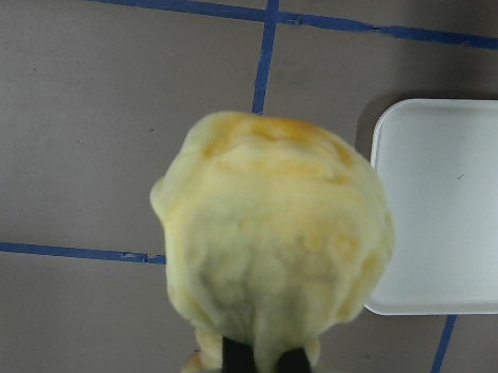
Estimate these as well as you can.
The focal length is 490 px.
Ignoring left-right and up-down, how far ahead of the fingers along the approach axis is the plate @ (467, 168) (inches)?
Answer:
~12.1 in
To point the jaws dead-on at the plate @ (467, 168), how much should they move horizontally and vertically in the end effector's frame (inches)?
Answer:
8.6 in to the right, then 1.1 in up
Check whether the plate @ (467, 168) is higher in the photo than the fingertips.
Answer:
yes
